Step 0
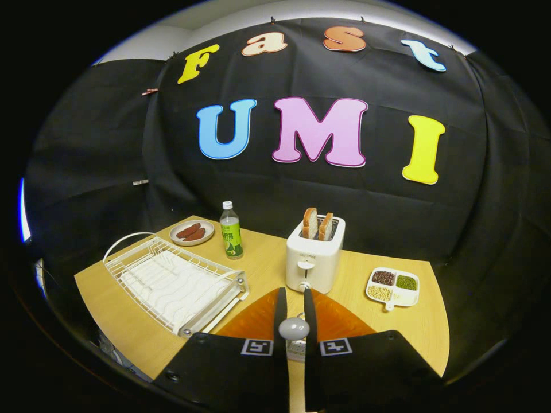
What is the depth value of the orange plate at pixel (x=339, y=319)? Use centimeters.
8.3
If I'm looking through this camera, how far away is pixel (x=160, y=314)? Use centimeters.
31.2
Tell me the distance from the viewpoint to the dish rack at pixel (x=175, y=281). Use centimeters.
44.5
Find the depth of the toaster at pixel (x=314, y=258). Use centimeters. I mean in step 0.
36.9
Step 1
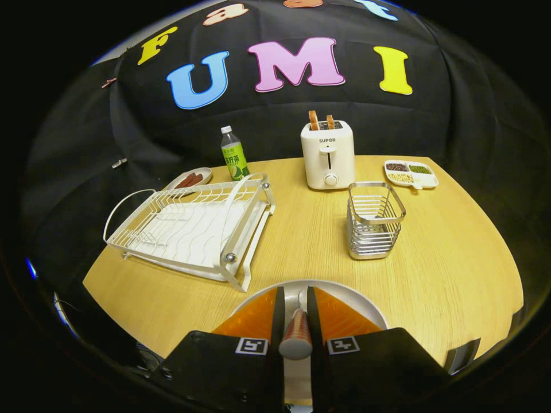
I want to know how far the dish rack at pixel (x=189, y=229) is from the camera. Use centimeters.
41.5
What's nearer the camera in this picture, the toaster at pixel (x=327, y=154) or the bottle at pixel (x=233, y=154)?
toaster
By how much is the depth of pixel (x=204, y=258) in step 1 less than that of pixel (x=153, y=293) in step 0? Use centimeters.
5.7
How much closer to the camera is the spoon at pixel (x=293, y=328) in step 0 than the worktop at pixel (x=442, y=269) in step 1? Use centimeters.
11.6
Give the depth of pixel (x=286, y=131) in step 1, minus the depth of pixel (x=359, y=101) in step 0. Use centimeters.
16.1
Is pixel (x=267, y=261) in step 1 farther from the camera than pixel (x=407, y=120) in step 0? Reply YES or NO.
NO
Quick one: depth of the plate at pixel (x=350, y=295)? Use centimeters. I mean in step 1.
20.5
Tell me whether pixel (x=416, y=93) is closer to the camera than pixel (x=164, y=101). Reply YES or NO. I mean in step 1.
YES
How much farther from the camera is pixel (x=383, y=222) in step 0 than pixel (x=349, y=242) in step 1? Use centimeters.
35.5
